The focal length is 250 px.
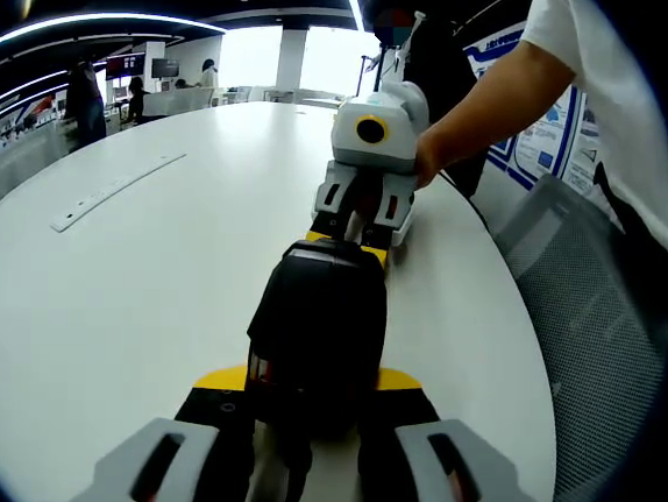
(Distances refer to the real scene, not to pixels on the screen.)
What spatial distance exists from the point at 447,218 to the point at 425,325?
230mm

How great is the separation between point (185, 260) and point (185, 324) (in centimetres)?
6.7

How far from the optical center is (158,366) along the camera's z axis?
107 mm

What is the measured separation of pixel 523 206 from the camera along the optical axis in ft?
1.001

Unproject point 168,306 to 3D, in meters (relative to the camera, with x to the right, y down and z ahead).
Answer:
(-0.117, 0.040, 0.141)

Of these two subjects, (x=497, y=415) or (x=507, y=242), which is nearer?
(x=497, y=415)

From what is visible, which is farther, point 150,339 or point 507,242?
point 507,242

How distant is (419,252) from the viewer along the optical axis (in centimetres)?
25.8

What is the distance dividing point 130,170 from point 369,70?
9.332 ft

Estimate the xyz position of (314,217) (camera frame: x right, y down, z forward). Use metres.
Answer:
(-0.017, -0.030, 0.214)

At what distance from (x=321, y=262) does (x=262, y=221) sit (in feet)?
0.597

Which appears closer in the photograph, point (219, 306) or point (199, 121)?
point (219, 306)

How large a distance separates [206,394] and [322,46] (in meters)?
5.897

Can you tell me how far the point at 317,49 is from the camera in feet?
12.974

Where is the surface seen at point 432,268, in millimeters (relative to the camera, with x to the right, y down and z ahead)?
(102, 18, 238)

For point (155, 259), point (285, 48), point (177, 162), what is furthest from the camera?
point (285, 48)

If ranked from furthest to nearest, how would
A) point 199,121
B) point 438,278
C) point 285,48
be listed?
point 285,48 > point 199,121 > point 438,278

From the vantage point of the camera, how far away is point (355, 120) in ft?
0.591

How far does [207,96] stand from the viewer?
1.739m

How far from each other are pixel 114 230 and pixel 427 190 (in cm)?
49.9

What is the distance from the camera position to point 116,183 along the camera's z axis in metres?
0.269

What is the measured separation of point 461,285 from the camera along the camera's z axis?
225 mm

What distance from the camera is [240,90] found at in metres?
4.207
